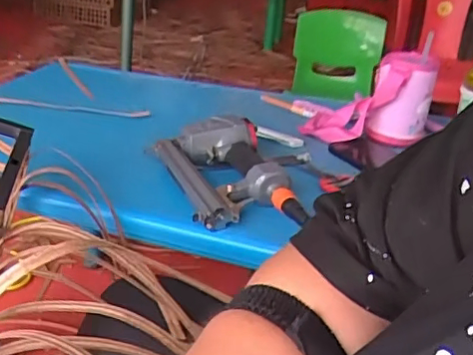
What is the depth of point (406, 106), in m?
0.896
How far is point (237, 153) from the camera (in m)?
0.729
